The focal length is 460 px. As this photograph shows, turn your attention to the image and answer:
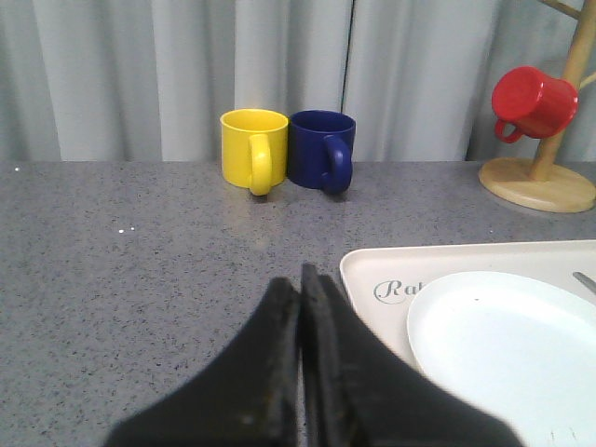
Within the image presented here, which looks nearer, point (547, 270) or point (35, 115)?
point (547, 270)

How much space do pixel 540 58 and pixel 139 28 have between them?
0.553 m

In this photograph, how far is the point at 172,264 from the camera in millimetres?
447

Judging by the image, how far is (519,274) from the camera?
458 millimetres

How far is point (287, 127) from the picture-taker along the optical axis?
1.931 feet

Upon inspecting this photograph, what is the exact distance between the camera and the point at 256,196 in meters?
0.577

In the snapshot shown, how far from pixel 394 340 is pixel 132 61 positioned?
0.488 m

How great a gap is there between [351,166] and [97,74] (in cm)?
35.0

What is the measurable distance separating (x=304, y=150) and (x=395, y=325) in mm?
269

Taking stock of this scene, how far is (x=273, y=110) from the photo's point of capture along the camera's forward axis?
64.4cm

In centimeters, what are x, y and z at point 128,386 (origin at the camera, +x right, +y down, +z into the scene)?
(-12.0, 12.9, 32.4)

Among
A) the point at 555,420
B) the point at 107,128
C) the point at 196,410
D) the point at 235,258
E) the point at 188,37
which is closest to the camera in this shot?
the point at 196,410

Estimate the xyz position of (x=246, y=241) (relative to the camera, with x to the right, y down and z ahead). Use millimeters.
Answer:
(-56, 42, 487)

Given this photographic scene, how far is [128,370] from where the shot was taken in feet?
1.098

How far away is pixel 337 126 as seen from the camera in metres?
0.622

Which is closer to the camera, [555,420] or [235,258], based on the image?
[555,420]

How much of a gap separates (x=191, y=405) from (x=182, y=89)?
589 millimetres

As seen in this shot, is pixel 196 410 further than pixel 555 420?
No

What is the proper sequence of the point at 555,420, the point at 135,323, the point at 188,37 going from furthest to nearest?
1. the point at 188,37
2. the point at 135,323
3. the point at 555,420

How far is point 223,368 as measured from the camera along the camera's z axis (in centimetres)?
7.5

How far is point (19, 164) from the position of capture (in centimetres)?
62.3

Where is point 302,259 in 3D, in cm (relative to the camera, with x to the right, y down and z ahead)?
(0.3, 5.8, 46.4)

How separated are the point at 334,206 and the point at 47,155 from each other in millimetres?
426
